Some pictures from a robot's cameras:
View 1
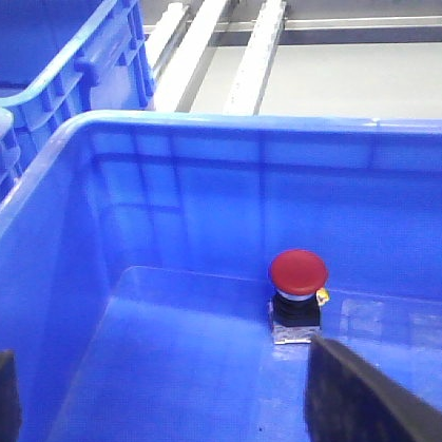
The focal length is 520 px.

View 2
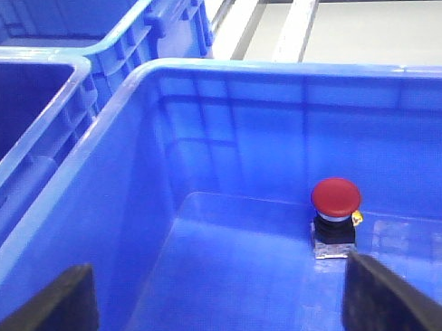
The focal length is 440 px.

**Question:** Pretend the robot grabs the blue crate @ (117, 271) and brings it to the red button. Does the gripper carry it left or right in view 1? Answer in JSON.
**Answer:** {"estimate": "right"}

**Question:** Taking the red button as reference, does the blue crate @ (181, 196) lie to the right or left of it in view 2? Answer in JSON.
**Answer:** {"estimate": "left"}

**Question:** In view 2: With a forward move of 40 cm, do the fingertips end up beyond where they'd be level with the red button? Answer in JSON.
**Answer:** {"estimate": true}

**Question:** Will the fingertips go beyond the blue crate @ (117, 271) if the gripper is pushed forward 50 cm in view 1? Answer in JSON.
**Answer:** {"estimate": true}

